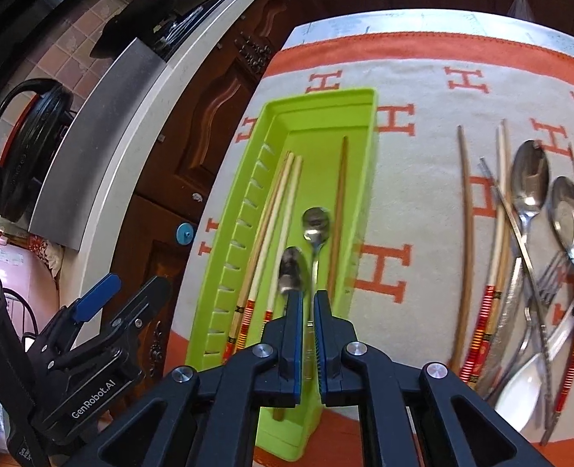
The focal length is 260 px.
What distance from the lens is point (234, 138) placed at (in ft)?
1.079

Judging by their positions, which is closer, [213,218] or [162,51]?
[213,218]

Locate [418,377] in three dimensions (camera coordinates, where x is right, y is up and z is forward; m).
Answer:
(0.041, -0.046, 0.065)

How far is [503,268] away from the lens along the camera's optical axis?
0.454 feet

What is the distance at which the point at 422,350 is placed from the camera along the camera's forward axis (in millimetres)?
154

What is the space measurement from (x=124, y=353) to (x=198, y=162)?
0.392 meters

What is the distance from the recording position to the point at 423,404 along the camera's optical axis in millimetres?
57

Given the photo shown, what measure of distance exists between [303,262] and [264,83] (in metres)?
0.291

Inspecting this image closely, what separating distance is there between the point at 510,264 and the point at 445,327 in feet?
0.227

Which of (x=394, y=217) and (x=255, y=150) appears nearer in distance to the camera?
(x=394, y=217)

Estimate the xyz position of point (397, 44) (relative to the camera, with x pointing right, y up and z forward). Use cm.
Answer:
(14.3, 25.7, 25.6)

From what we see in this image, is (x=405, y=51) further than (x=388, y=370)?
Yes

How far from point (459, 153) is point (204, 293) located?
0.251m

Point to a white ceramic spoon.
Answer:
[521, 386]

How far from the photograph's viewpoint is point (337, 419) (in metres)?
0.163

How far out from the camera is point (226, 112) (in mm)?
474

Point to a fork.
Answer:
[548,290]

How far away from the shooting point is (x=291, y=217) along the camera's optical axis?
0.241 m

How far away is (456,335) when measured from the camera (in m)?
0.145

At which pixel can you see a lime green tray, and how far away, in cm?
(319, 111), 23.7 cm
